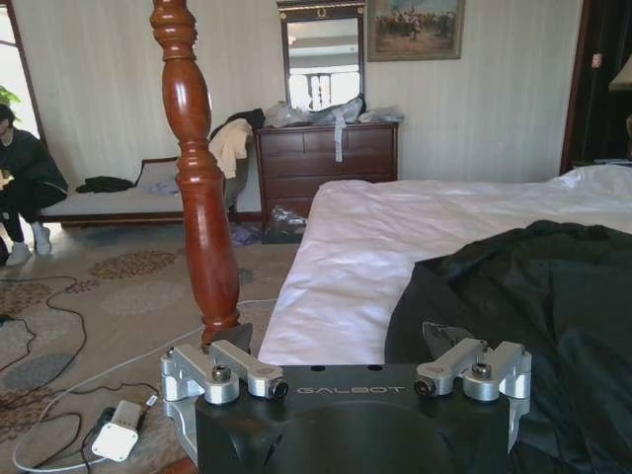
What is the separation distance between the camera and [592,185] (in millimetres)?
1578

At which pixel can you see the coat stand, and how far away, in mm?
[197,177], 711 mm

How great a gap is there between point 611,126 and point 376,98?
202.4 cm

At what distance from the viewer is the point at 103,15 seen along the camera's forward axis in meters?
3.452

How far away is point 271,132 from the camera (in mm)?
3198

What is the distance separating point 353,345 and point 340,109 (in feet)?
9.569

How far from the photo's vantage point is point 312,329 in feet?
1.803

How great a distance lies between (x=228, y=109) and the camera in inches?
142.92

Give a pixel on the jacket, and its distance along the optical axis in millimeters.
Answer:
(533, 306), 457 millimeters

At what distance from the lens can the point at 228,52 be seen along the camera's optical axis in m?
3.488

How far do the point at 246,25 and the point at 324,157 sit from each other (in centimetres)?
140.7

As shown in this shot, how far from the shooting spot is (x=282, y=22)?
3344mm

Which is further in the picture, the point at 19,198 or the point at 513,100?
the point at 513,100

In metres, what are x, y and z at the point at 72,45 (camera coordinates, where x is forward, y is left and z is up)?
(3.540, 2.255, 1.798)

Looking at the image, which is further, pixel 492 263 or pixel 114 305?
pixel 114 305

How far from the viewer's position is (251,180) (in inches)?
149.81

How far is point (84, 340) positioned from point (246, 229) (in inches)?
64.47

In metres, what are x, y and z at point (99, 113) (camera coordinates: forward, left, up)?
(3.698, 2.096, 1.232)

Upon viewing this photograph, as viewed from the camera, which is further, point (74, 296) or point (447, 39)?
point (447, 39)
